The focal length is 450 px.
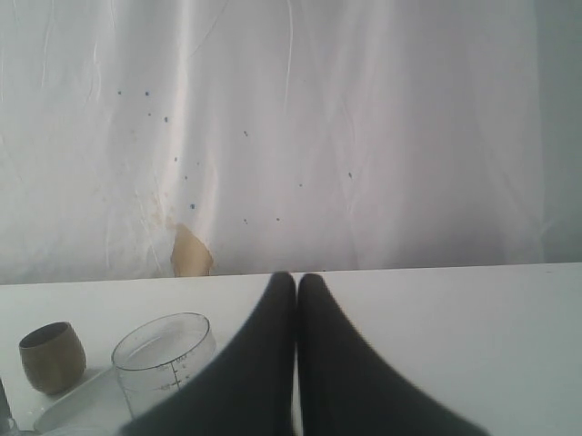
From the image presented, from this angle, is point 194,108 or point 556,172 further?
point 194,108

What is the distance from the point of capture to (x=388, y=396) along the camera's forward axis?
0.066 m

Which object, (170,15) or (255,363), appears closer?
(255,363)

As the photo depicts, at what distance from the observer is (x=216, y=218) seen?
93.5 centimetres

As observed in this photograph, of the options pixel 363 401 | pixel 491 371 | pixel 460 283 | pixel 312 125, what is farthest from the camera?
pixel 312 125

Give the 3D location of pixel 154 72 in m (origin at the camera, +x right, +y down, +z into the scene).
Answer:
(-0.263, -0.245, 0.873)

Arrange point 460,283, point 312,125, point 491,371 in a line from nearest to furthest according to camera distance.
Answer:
point 491,371 → point 460,283 → point 312,125

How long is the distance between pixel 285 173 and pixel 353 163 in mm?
131

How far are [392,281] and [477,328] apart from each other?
0.195 meters

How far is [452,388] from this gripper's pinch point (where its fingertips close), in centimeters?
43.3

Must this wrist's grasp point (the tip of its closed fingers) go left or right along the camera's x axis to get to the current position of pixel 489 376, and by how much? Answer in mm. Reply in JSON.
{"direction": "right", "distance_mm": 213}

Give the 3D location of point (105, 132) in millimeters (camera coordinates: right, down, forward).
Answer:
(-386, -138, 941)

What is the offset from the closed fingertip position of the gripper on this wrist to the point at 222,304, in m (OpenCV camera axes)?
(-0.118, 0.149, 0.649)

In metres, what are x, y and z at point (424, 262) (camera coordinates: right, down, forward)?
(0.252, 0.120, 0.845)

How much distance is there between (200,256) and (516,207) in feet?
2.057

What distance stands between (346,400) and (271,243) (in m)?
0.858

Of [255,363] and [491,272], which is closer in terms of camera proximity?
[255,363]

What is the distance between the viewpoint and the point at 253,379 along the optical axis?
7.0 centimetres

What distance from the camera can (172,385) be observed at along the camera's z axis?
422mm

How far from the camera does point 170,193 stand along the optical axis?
94.5 centimetres

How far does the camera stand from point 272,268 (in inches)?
36.79

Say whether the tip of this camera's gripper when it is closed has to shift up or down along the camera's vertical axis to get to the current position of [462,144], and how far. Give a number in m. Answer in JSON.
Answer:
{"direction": "up", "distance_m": 0.125}

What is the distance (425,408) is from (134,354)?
46.9cm

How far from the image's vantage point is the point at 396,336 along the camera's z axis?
23.40 inches

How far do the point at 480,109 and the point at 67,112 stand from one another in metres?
0.808

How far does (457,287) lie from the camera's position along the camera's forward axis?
694mm

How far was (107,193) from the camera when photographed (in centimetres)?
98.5
